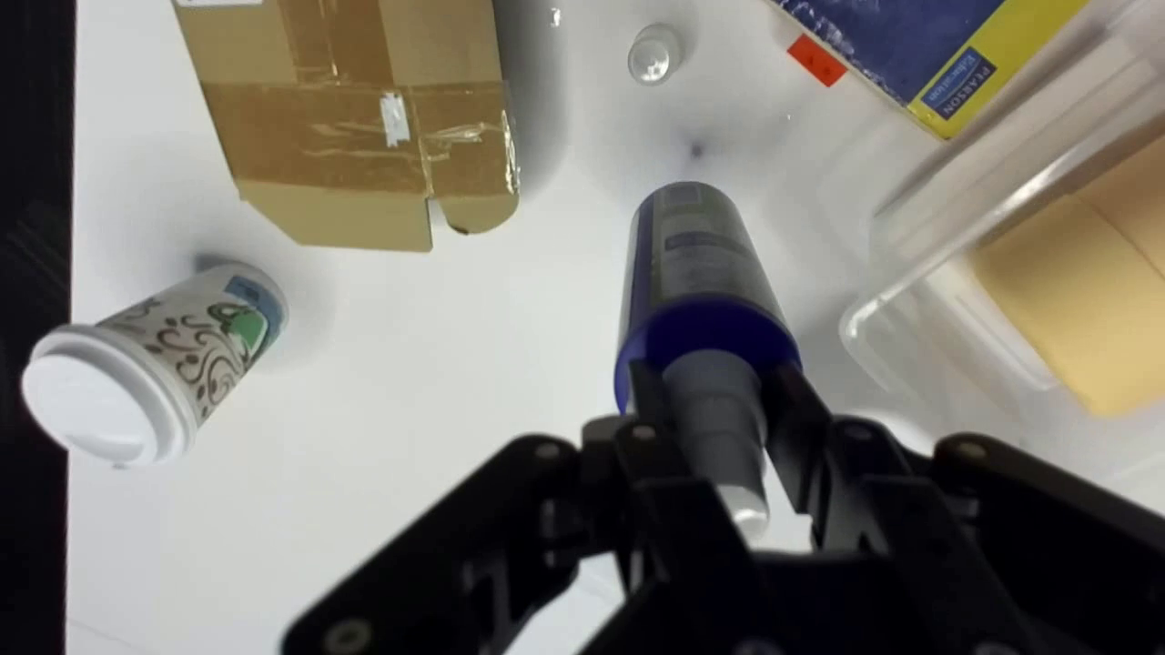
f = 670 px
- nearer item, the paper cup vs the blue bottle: the blue bottle
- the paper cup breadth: 0.082 metres
